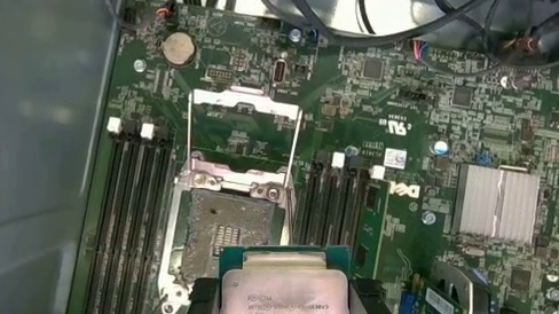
> If only the right half of the picture were blacked out, would the heatsink be mostly blacked out too?
yes
> Would a gripper entering from the left border of the photo reach the heatsink sooner than one entering from the right border?
no
